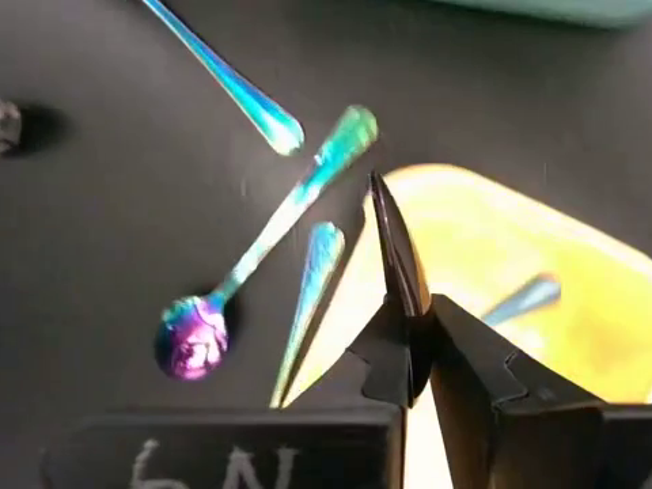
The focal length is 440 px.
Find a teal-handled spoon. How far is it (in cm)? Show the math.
Position in the image: (192, 333)
Edges: (167, 372), (352, 106)
Size in pixels = sqrt((352 - 167)^2 + (372 - 106)^2) = 324 px
Actual size: about 19.8 cm
Depth = focal length * actual size / size in pixels = 440 * 19.8 / 324 = 26.9 cm
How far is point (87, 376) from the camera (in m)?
0.292
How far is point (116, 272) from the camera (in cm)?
28.2
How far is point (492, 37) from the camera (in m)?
0.249
